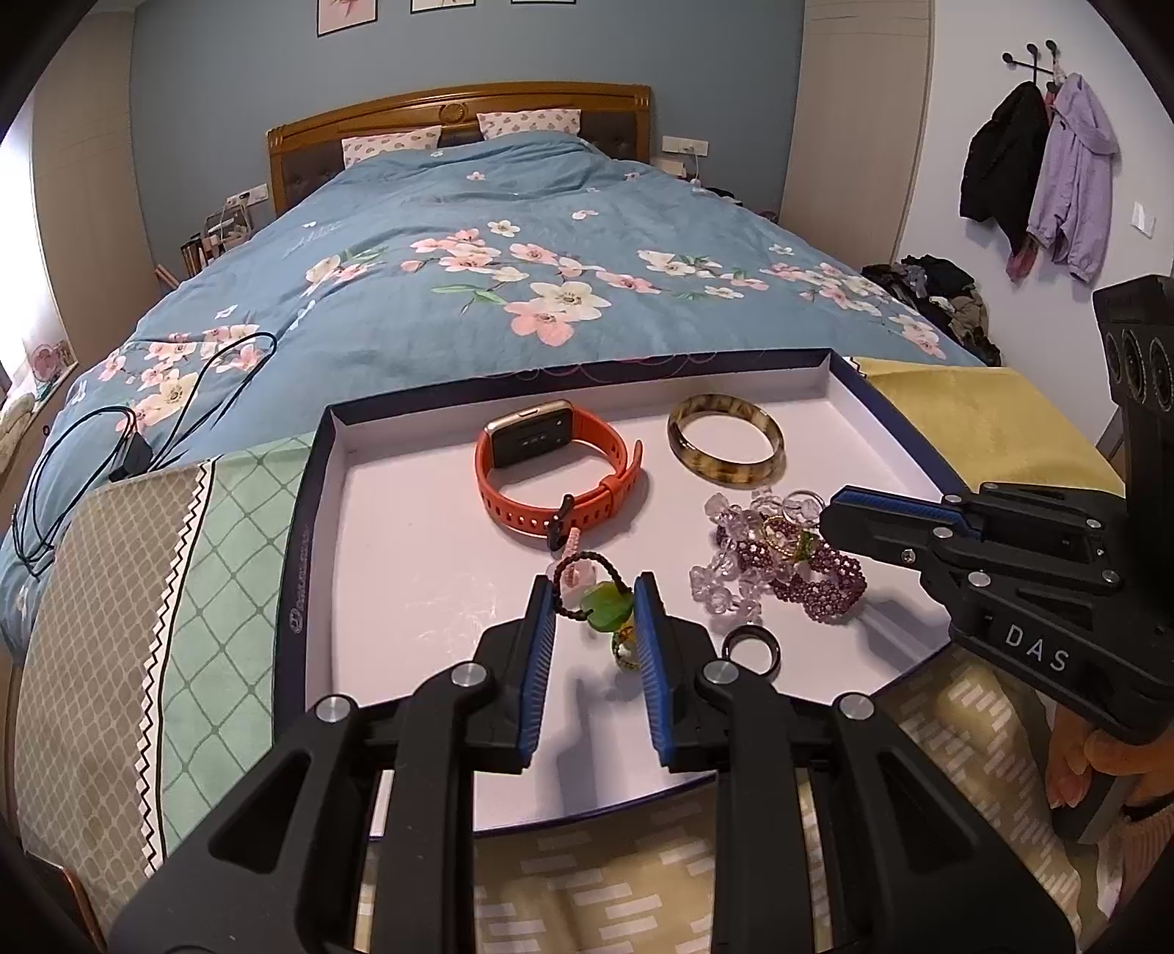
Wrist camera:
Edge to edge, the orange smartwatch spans 2.7 inches.
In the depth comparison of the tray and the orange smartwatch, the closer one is the tray.
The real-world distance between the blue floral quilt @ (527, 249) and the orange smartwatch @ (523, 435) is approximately 23.0 inches.
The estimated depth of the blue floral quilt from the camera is 26.2 inches.
